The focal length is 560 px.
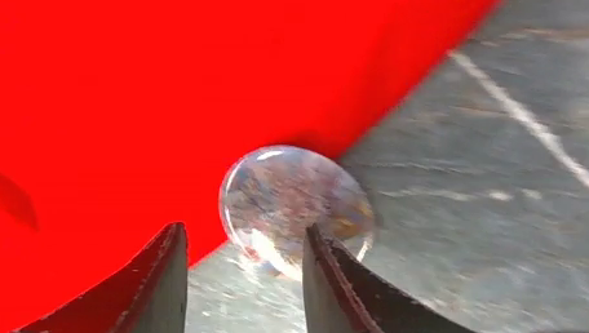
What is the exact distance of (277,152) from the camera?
151 millimetres

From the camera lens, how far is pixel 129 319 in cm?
8.1

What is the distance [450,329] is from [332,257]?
1.47 inches

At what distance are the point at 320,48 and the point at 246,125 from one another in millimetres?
31

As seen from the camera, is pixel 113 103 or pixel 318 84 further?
pixel 113 103

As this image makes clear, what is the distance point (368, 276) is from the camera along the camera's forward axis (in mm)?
104

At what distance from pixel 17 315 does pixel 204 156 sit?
0.117m

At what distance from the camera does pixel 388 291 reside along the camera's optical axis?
0.098 metres

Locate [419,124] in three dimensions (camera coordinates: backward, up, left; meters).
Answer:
(-0.138, 0.010, -0.030)

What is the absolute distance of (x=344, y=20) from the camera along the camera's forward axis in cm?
13.2

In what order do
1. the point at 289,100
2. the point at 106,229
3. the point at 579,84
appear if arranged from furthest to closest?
the point at 106,229, the point at 289,100, the point at 579,84

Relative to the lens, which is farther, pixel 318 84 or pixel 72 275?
pixel 72 275

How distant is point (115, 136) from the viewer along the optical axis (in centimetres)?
16.9

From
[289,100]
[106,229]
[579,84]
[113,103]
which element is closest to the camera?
[579,84]

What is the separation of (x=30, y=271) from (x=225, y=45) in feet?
0.404

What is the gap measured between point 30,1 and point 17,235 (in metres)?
0.087

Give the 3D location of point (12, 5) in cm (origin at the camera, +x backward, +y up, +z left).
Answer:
(-16.4, 4.9, 8.6)

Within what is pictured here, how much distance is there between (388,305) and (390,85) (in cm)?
6.2

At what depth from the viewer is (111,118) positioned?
0.167 m

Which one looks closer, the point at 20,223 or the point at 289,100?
the point at 289,100

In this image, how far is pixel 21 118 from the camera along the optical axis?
179 millimetres

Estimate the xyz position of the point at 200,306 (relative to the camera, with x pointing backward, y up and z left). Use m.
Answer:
(-0.187, -0.048, 0.032)

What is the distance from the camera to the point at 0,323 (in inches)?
8.51
